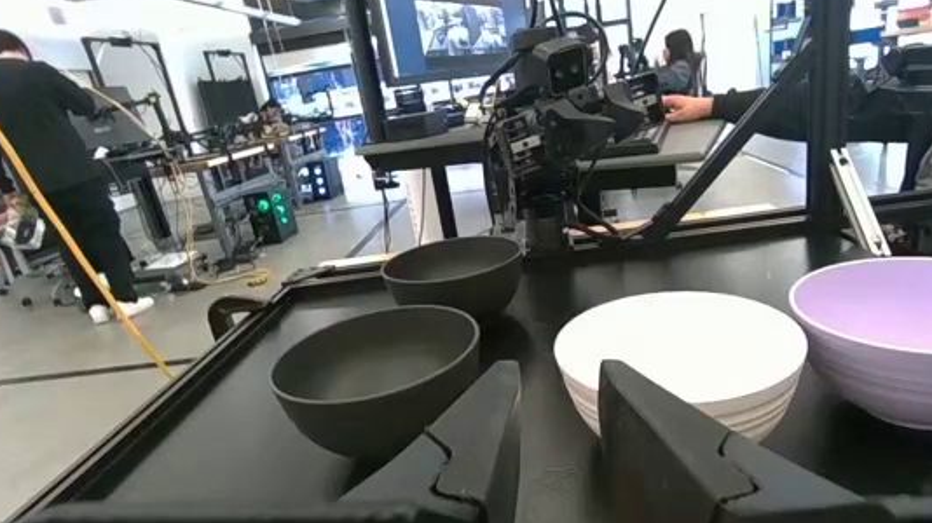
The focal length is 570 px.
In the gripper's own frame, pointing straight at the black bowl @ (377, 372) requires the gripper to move down.
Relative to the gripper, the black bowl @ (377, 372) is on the left.
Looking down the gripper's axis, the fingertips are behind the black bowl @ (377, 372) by 32 cm.
